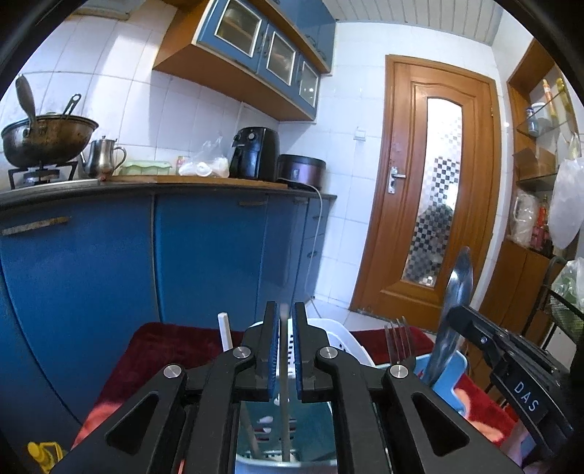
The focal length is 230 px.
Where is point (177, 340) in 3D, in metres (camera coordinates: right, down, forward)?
(-0.176, 0.146, 0.312)

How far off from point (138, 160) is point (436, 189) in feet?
5.25

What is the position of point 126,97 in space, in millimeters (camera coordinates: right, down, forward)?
(-662, -628, 584)

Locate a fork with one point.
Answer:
(397, 337)

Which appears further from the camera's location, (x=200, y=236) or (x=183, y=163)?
(x=183, y=163)

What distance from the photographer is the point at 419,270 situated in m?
1.32

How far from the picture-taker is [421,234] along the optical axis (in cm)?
127.1

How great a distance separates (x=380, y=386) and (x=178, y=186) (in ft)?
1.73

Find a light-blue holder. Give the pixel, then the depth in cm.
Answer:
(450, 371), 14.0 cm

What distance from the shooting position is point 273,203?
34.35 inches

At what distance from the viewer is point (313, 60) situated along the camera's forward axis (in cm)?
111.2

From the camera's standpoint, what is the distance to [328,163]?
1.46 meters

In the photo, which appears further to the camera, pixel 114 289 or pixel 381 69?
pixel 381 69

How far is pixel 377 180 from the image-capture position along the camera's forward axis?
1328 mm

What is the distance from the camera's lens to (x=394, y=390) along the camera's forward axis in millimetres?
56

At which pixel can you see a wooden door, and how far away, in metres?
[434,190], 1.171 metres

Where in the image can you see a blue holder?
[255, 463]

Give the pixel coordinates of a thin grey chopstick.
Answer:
(284,412)

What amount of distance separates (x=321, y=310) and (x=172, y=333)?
1322mm

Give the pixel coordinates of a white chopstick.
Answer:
[226, 332]

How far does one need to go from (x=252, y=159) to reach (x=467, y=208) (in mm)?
1317

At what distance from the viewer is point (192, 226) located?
0.55 meters
